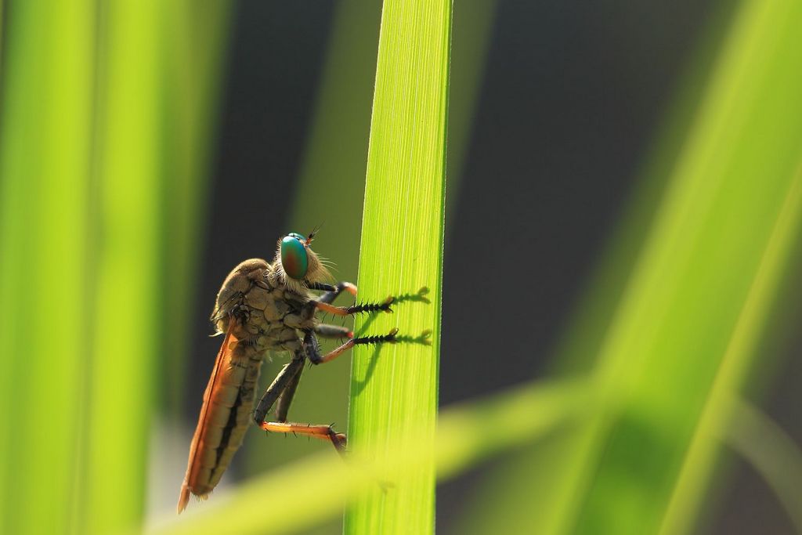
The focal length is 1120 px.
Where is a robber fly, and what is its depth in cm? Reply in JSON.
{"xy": [245, 345], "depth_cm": 8.2}
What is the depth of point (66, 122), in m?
0.058
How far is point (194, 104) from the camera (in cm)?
7.1
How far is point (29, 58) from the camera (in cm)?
5.7
